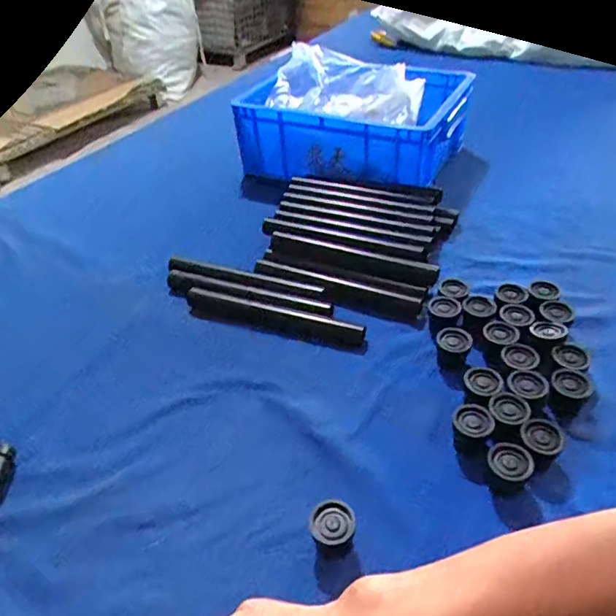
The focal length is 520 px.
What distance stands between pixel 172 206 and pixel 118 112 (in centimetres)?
158.8

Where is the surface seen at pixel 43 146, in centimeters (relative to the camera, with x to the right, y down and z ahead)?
(-112.6, -68.8, 223.0)

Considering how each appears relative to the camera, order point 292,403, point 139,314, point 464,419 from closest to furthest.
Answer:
point 464,419
point 292,403
point 139,314

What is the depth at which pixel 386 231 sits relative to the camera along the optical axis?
2.196 feet

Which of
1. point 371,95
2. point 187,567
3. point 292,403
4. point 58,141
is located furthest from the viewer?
point 58,141

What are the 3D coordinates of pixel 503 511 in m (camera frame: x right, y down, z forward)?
(0.161, 0.168, 0.431)

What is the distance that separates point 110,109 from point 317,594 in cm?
216.6

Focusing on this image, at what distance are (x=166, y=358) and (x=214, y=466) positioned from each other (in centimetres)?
15.6

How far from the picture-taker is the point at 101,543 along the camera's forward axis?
1.407 ft

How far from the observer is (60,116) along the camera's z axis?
217.1 centimetres

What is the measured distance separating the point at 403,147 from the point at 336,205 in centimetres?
11.6

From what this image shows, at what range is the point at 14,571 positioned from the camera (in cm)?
41.4

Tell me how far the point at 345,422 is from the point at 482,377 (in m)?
0.137

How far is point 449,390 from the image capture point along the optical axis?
529mm

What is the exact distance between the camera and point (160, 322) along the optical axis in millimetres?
625

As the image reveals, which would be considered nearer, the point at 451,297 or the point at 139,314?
the point at 451,297

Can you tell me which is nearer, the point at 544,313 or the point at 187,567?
the point at 187,567

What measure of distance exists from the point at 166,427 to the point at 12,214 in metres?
0.512

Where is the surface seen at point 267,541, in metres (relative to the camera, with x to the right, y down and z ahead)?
(-0.033, 0.191, 0.429)

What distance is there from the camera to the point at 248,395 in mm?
528

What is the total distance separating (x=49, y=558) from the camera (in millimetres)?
422

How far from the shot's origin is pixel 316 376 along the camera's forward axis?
0.538 meters

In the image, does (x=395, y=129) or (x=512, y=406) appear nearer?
(x=512, y=406)
